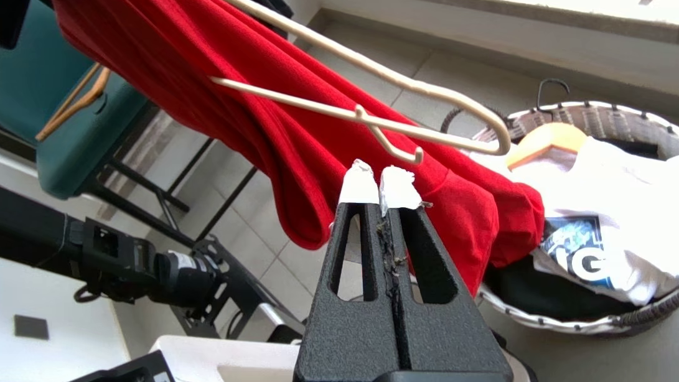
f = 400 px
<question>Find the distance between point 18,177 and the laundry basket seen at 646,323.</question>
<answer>1764 millimeters</answer>
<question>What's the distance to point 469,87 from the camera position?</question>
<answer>1190 millimeters</answer>
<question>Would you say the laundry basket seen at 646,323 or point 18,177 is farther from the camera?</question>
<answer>point 18,177</answer>
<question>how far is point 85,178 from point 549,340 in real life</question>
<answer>1181 millimeters</answer>
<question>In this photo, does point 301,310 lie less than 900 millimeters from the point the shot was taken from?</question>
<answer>no</answer>
